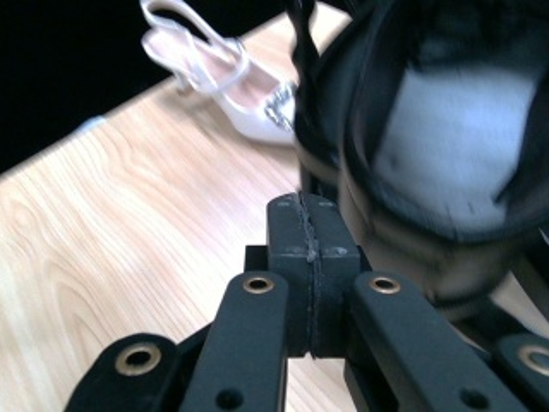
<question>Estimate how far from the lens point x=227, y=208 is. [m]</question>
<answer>0.345 m</answer>
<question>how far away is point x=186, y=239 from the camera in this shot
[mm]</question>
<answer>331 mm</answer>
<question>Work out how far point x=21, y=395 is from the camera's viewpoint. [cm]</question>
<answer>26.7 cm</answer>
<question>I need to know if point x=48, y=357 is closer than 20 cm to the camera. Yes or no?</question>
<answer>No</answer>
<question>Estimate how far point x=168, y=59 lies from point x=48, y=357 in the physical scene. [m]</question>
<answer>0.300 m</answer>
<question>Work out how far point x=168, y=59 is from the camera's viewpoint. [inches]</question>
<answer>15.4 in</answer>
